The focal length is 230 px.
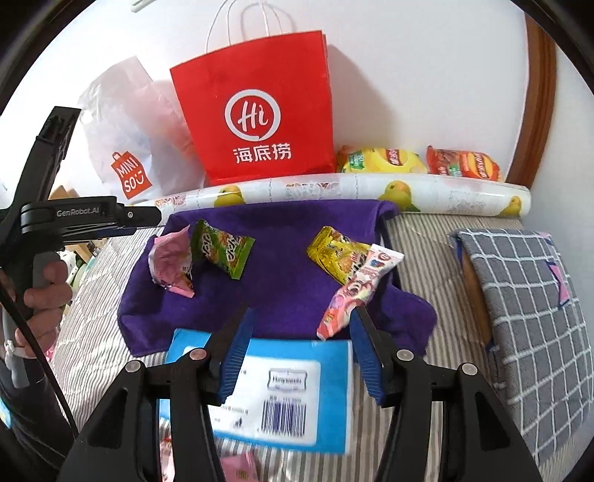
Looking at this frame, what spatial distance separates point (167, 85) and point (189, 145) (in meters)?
0.141

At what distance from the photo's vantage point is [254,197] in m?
0.326

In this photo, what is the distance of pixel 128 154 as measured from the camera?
0.963 ft

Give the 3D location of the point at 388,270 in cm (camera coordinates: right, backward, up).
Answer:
(9.0, -22.7, -1.9)

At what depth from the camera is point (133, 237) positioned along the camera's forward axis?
1.261 ft

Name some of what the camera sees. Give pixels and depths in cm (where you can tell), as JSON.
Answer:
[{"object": "blue package", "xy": [282, 386], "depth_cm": 14.1}, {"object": "checked cushion", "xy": [527, 315]}, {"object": "rolled fruit-print mat", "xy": [371, 193], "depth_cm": 30.4}, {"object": "pink snack packet", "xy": [171, 263], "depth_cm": 25.5}, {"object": "green packet", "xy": [223, 247], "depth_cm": 27.1}, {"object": "long pink candy packet", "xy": [358, 289], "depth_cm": 21.1}]

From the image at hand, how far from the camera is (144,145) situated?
0.287 meters

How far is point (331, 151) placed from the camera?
1.067 feet

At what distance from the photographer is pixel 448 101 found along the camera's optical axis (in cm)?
30.6

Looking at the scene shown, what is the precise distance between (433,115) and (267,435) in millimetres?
536

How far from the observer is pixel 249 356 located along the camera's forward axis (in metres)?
0.158

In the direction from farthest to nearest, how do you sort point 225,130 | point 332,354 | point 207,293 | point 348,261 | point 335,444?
point 225,130
point 207,293
point 348,261
point 332,354
point 335,444

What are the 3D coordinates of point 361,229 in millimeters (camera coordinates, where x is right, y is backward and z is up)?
(78, -293, 30)

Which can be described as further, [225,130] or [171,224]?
[171,224]

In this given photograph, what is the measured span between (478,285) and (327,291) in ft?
0.612

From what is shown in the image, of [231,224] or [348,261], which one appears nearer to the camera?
[348,261]

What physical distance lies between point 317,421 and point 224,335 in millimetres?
98

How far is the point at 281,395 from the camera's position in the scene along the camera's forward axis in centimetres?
13.7
